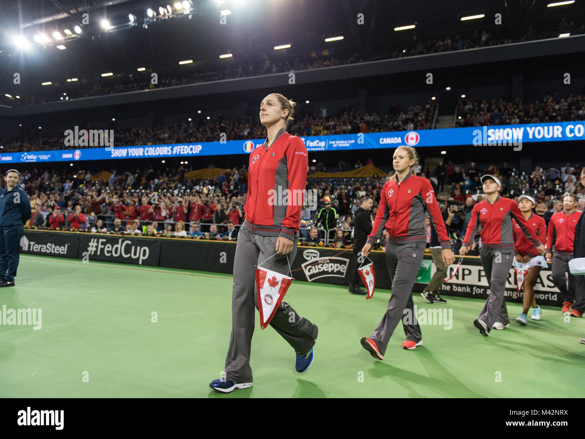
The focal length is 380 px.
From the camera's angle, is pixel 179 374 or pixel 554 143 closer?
pixel 179 374

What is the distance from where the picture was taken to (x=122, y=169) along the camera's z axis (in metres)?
31.7

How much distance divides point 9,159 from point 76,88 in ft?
33.4

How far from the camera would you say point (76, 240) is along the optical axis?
503 inches

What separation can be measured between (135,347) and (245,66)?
27.3 meters

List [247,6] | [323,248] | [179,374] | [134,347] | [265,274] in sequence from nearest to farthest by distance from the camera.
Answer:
[265,274], [179,374], [134,347], [323,248], [247,6]

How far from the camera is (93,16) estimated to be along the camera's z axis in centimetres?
2721

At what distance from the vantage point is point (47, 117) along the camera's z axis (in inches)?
1387

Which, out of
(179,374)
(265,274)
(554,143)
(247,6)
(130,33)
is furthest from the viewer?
(130,33)

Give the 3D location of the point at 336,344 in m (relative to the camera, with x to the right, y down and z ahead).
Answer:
(0.50, 1.42, 4.33)

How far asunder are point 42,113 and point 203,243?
1229 inches

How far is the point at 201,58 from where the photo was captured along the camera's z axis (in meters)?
32.7

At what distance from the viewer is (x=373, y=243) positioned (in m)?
4.27

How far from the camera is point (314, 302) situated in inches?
271

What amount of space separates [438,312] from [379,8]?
78.3ft

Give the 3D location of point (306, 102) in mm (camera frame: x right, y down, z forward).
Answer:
(1078, -8647, 28187)

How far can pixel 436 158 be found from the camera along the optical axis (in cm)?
2351

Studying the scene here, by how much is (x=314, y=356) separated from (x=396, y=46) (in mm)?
27381

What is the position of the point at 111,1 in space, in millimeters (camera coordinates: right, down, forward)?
(-12145, -14660, 25502)

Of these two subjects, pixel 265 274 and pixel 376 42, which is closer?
pixel 265 274

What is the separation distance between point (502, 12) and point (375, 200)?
16.2 meters

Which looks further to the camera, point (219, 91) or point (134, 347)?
point (219, 91)

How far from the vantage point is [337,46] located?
2836 cm
